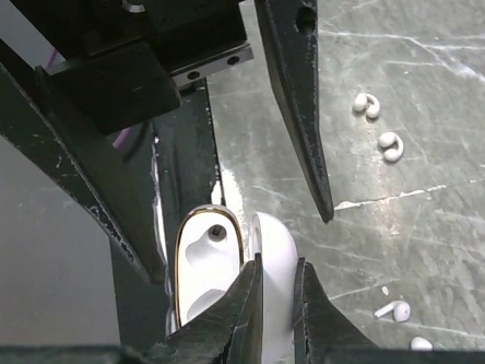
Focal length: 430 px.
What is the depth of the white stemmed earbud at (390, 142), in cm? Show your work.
Real span ≈ 2.9 cm
Endpoints: (386, 132), (397, 160)
Span in the image = sqrt((397 - 386)^2 + (160 - 132)^2) = 30 px
Distance from the camera = focal length * real span / span in the image = 430 * 2.9 / 30 = 41.6 cm
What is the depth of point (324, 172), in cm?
17.5
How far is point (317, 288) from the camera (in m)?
0.117
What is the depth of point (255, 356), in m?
0.108
